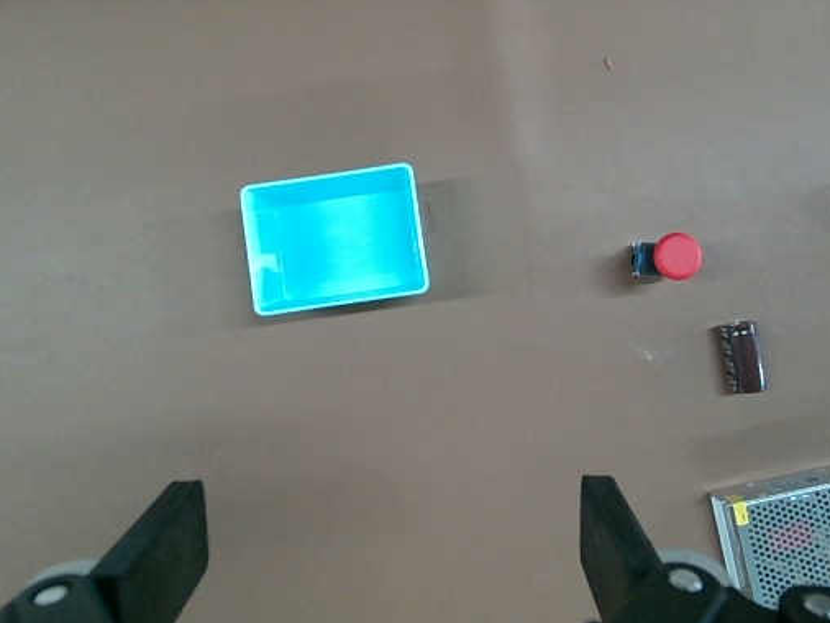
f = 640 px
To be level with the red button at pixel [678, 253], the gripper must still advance 35 centimeters.
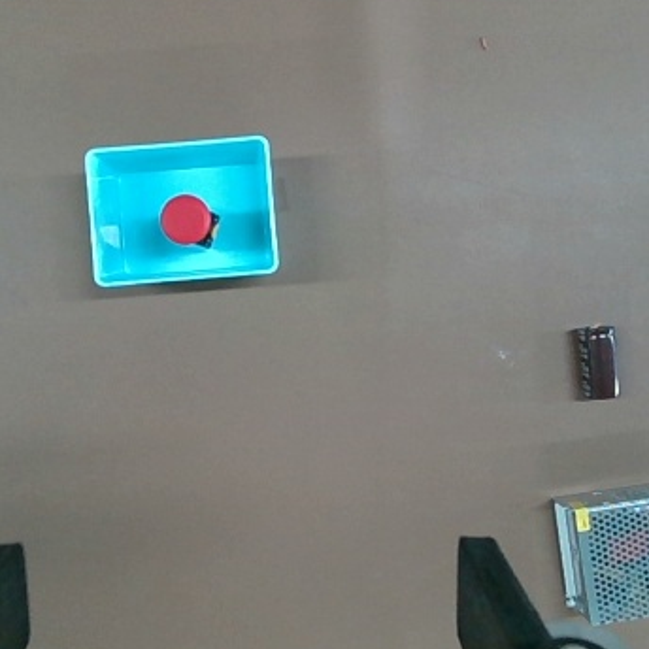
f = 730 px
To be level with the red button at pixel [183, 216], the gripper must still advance 41 centimeters.
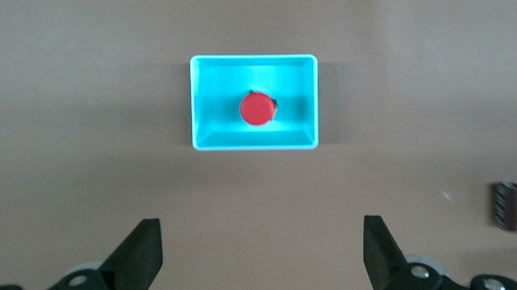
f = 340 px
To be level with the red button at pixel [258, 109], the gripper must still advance 22 centimeters.
